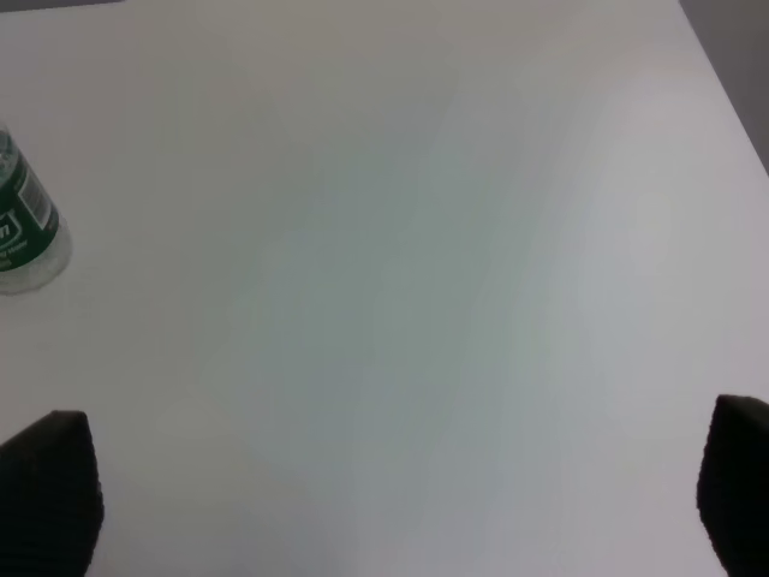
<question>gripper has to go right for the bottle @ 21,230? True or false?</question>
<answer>False.</answer>
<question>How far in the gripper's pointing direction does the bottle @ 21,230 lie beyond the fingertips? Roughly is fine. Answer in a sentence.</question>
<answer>The gripper's remaining advance to be level with the bottle @ 21,230 is 0.27 m.</answer>
